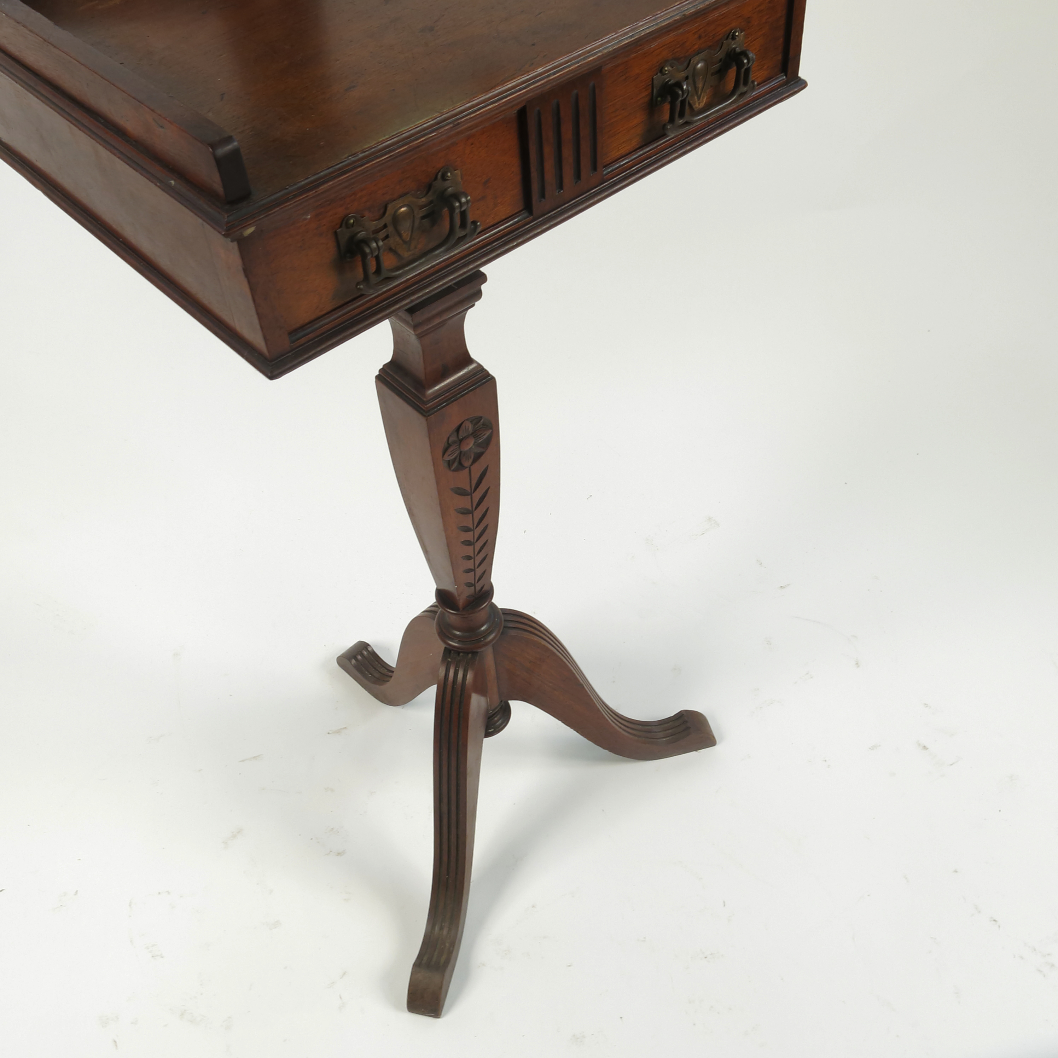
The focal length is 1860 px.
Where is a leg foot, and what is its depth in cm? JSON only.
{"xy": [452, 824], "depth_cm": 142.7}
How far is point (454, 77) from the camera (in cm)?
112.5
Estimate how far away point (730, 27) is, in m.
1.206
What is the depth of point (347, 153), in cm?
106.8
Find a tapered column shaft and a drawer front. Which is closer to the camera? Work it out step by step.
Tapered column shaft: at (445, 440), depth: about 124.9 cm
Drawer front: at (313, 243), depth: about 107.3 cm
Depths: 107.3 < 124.9
Answer: drawer front
